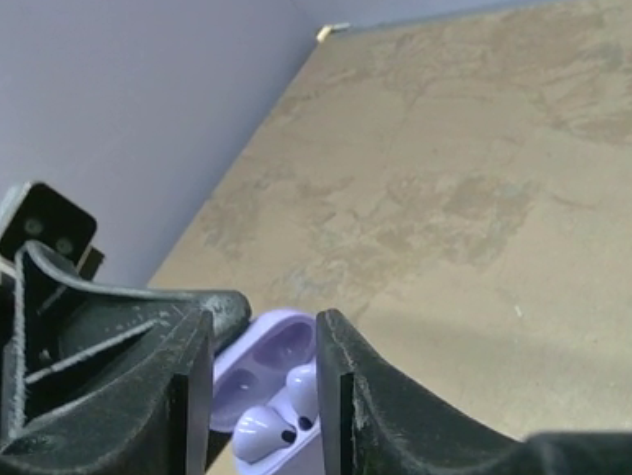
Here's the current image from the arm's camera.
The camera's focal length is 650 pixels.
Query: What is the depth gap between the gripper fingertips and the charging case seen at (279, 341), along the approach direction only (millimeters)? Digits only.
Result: 16
